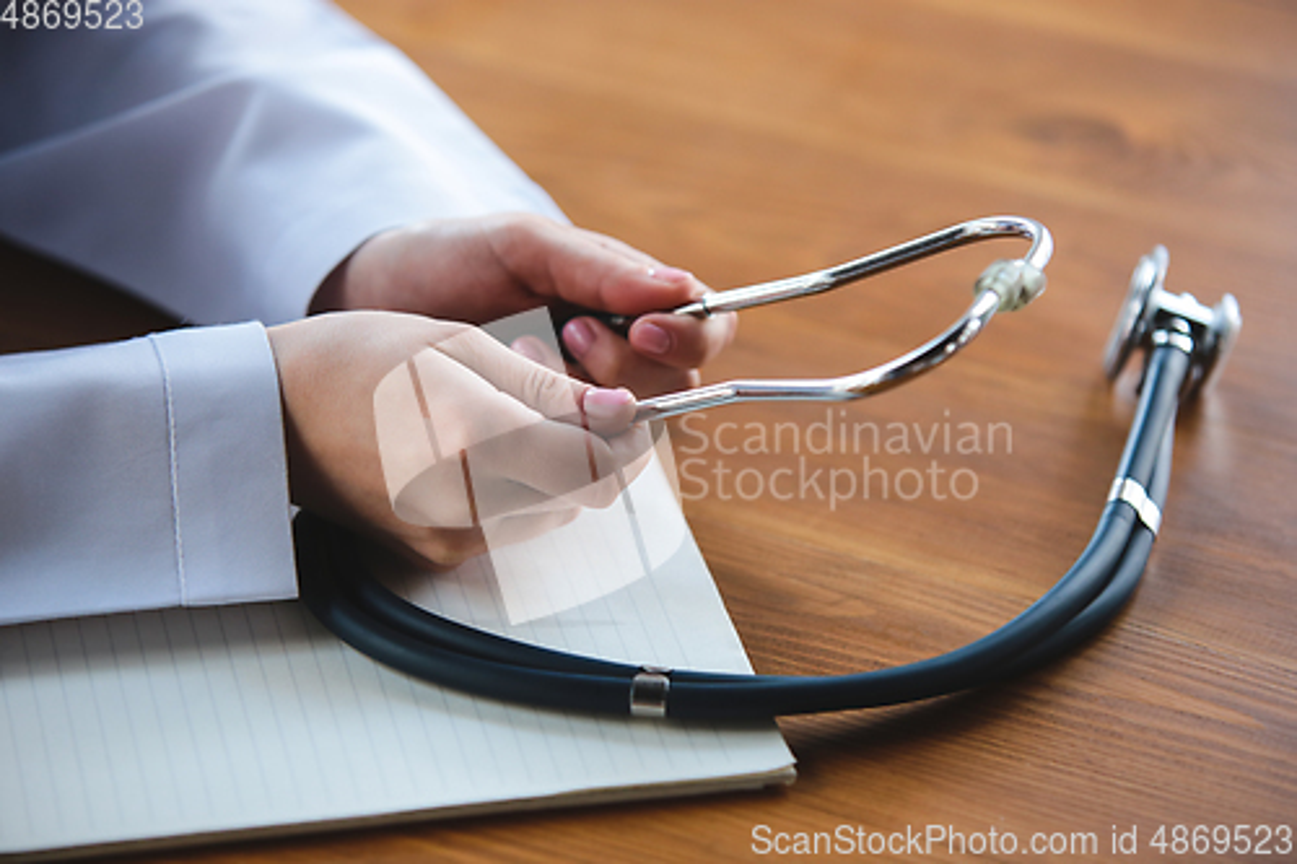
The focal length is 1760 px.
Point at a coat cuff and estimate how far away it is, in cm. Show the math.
Position in the image: (226, 465)
Edges: (214, 328), (239, 600)
Apparent size = √((239 − 214)² + (600 − 328)²) = 273 px
Physical size ≈ 10.9 cm
Distance = focal length × physical size ÷ apparent size = 1760 × 10.9 ÷ 273 = 70.3 cm
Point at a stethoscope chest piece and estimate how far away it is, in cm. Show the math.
Position in the image: (1173, 325)
Edges: (1124, 302), (1228, 351)
Apparent size = √((1228 − 1124)² + (351 − 302)²) = 115 px
Physical size ≈ 5.5 cm
Distance = focal length × physical size ÷ apparent size = 1760 × 5.5 ÷ 115 = 84.2 cm
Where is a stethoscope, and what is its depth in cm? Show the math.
Position in the image: (958, 670)
Edges: (382, 662), (1238, 328)
Apparent size = √((1238 − 382)² + (662 − 328)²) = 919 px
Physical size ≈ 36.3 cm
Distance = focal length × physical size ÷ apparent size = 1760 × 36.3 ÷ 919 = 69.5 cm
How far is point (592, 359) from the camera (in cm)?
82.2
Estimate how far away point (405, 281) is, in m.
0.850
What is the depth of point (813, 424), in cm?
83.0
